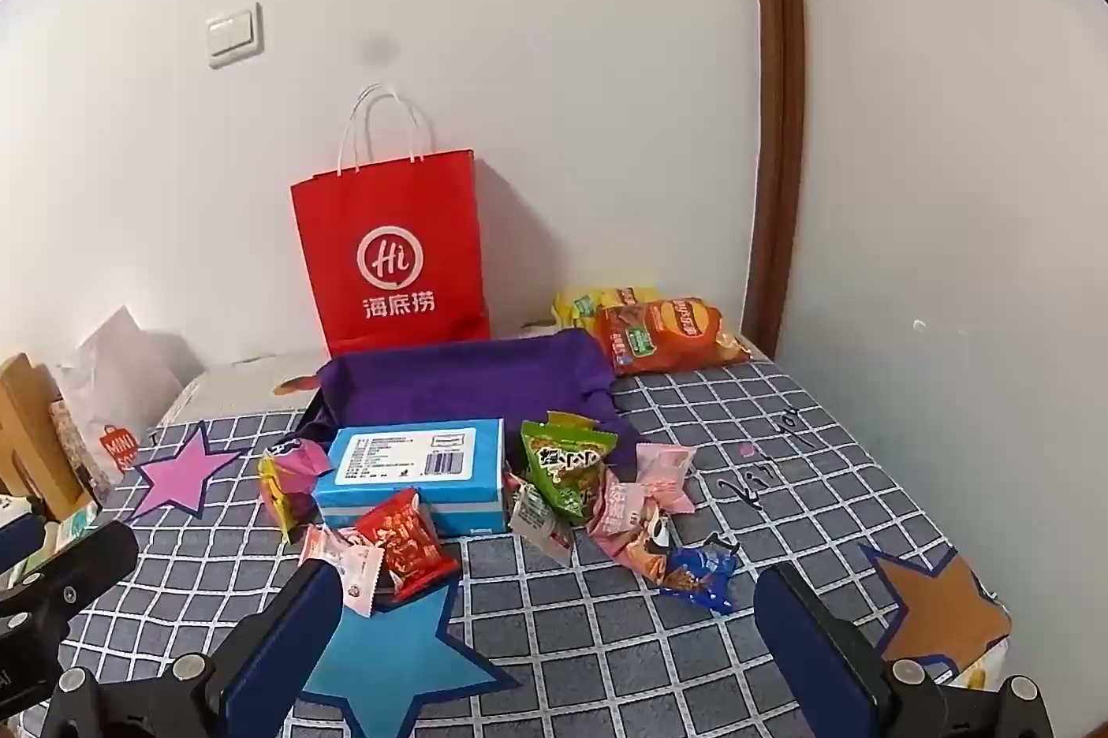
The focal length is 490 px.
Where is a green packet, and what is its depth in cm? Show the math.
Pixel: (563, 456)
Edge pixels: (527, 456), (599, 481)
Size in the image = sqrt((599 - 527)**2 + (481 - 456)**2) = 76 px
Real size ~ 5.8 cm
Depth = focal length * real size / size in the image = 490 * 5.8 / 76 = 37.4 cm
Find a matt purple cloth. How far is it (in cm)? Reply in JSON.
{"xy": [510, 382], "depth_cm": 58.6}
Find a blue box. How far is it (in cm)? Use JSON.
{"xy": [453, 463], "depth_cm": 38.1}
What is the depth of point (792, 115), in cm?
57.3
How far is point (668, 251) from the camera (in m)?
0.742
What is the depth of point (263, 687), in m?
0.066
